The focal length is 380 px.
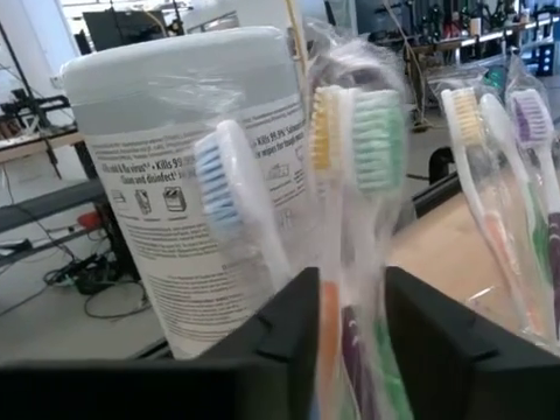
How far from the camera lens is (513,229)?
177 millimetres

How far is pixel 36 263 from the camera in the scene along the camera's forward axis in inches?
105.85

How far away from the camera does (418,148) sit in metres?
3.39

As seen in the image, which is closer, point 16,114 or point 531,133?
point 531,133

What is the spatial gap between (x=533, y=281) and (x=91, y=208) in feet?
8.27

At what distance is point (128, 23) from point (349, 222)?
2957 millimetres

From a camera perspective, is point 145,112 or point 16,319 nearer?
point 145,112

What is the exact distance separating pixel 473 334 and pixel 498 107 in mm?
158

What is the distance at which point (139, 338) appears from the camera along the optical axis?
170.8 cm

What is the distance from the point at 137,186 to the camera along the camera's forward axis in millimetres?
160

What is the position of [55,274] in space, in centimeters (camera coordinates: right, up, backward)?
(-132.9, -38.6, -236.0)

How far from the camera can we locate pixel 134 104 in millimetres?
146

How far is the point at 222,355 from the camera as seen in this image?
0.06 meters

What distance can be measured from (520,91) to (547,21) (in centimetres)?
544.5

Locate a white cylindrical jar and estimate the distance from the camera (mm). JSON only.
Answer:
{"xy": [190, 186], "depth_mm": 154}

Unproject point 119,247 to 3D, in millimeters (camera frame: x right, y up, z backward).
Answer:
(-897, -214, -2212)

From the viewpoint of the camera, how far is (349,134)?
0.339ft

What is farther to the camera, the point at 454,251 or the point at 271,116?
the point at 454,251
